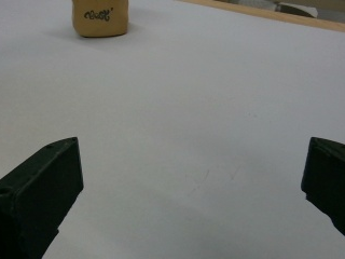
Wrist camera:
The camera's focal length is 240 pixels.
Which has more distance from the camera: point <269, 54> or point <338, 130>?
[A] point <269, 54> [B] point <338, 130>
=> A
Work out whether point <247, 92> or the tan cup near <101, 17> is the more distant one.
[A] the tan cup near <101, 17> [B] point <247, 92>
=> A
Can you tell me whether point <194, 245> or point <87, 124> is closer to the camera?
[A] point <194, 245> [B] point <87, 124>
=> A
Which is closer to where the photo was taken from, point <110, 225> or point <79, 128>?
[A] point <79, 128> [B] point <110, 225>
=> B
